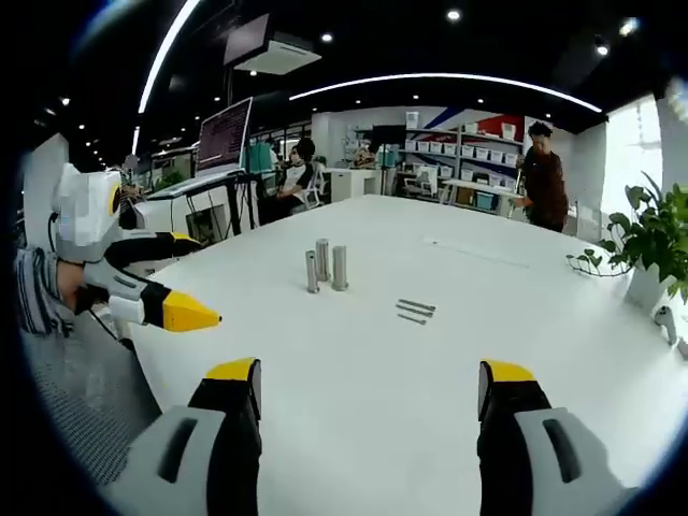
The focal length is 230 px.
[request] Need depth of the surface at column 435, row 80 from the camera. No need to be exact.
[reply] 352cm
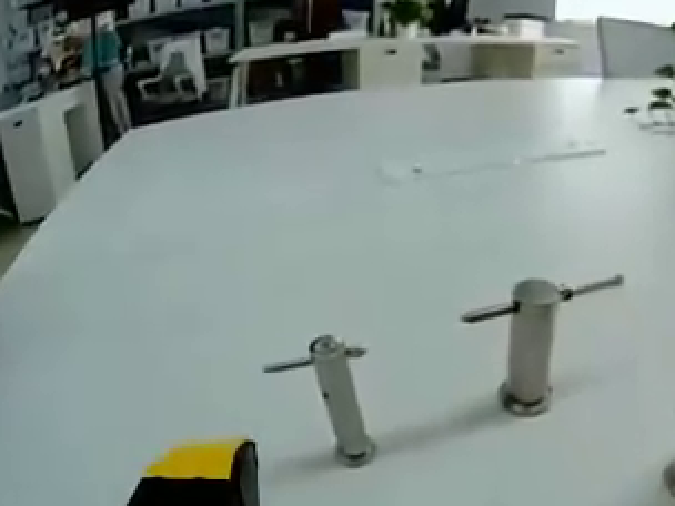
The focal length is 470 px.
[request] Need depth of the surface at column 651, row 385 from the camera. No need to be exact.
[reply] 19cm
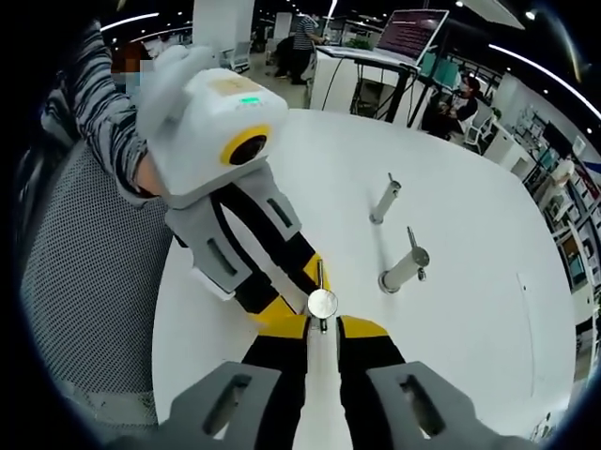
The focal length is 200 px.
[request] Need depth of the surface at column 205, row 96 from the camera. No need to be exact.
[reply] 6cm
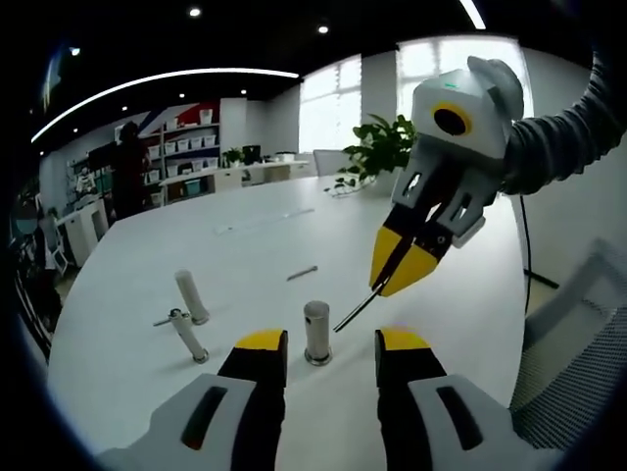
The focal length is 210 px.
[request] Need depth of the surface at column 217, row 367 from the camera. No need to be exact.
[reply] 15cm
